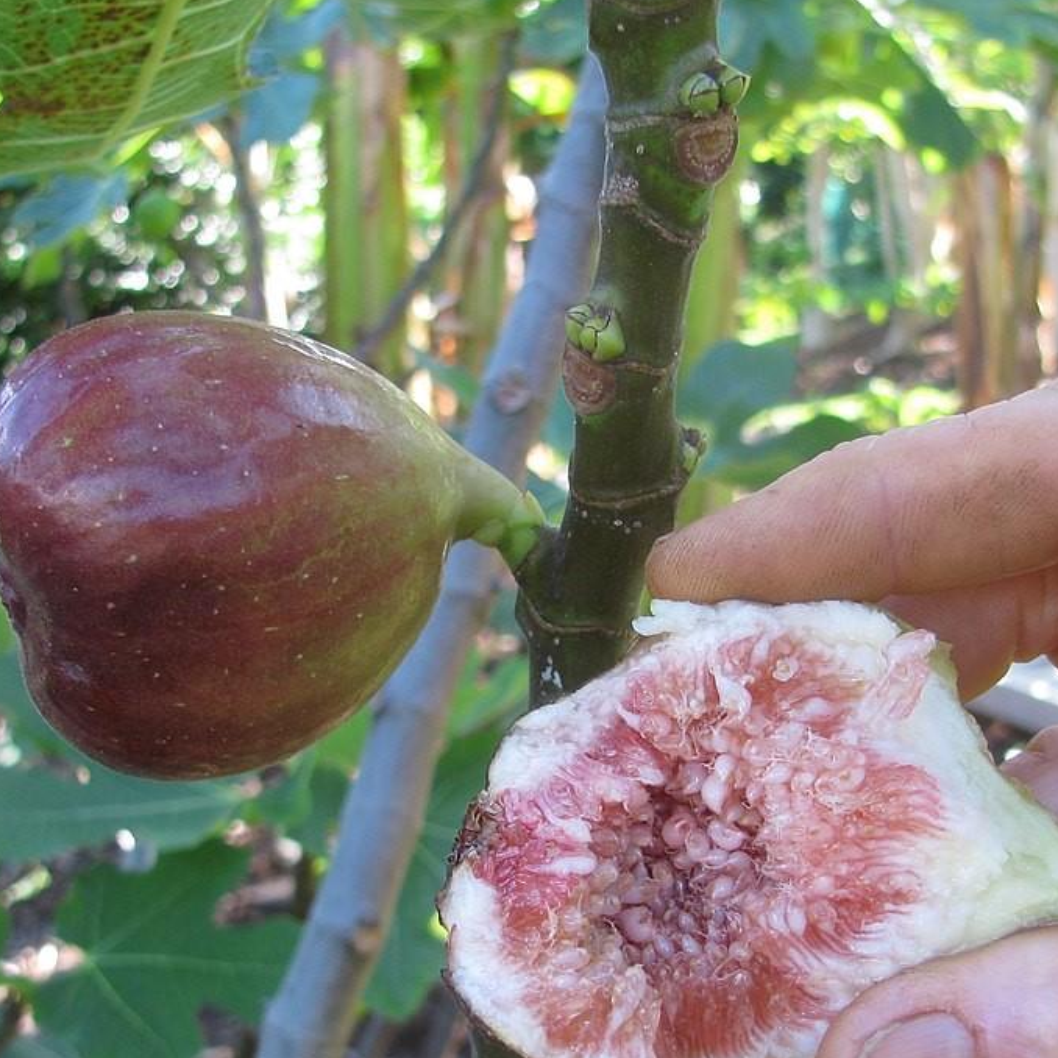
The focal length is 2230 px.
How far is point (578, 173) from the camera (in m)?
0.306
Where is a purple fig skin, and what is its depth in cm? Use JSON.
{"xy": [211, 537], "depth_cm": 21.4}
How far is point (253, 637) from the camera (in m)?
0.218
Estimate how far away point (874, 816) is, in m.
0.248
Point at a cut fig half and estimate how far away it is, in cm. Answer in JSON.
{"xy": [735, 854], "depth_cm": 25.5}
